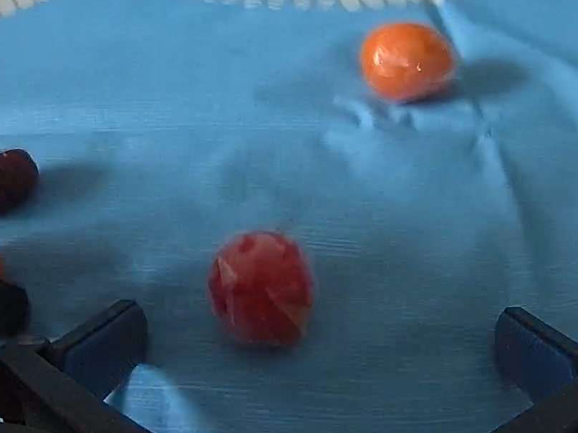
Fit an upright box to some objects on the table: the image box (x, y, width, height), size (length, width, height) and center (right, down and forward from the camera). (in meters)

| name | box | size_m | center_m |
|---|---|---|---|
| red round candy | [208, 231, 106, 115] | [0.025, 0.024, 0.022] | [-0.007, 0.021, 0.136] |

